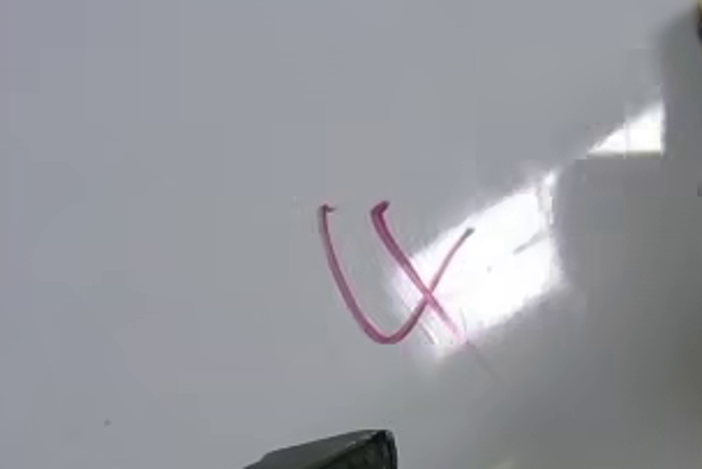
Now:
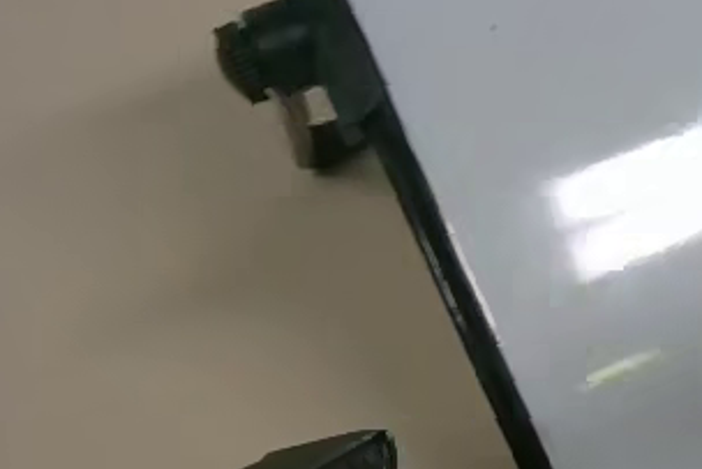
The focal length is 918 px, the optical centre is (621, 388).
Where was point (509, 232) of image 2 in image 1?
out of view
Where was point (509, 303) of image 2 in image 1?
out of view
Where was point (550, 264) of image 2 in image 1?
out of view
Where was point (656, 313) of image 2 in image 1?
out of view
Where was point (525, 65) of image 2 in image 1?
[146, 446]
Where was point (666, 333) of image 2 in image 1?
out of view
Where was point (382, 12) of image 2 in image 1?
out of view
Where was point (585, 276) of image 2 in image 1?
out of view
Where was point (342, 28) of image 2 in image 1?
out of view
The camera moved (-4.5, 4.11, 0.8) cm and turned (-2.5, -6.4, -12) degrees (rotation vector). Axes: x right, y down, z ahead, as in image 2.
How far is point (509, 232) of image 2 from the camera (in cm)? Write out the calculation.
In image 1: out of view, so can't triangulate
Estimated depth: about 14.7 cm
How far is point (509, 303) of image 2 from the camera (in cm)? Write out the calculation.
In image 1: out of view, so can't triangulate
Estimated depth: about 14.7 cm
